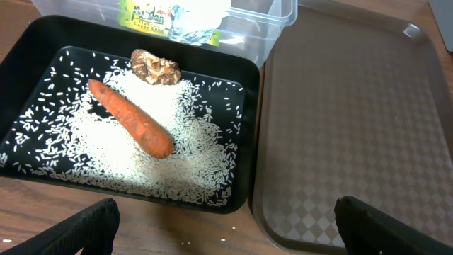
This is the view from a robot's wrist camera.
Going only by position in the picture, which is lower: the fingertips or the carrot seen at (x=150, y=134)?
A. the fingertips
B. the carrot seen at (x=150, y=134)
A
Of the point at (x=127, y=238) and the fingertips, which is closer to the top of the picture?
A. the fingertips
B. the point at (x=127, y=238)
A
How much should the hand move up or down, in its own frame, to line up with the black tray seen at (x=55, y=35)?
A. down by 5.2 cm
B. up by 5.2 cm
B
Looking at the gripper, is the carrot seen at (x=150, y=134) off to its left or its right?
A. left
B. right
A
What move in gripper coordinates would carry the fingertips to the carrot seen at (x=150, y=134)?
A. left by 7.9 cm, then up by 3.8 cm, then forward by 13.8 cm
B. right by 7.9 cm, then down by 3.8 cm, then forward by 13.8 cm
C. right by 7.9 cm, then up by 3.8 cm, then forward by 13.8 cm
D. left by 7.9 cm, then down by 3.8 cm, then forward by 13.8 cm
D
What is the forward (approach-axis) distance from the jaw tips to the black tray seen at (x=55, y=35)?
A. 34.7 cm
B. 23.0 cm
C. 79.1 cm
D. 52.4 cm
B
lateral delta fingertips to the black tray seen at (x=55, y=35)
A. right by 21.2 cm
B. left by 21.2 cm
B
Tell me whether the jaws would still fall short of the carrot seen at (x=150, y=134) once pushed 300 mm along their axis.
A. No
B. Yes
A
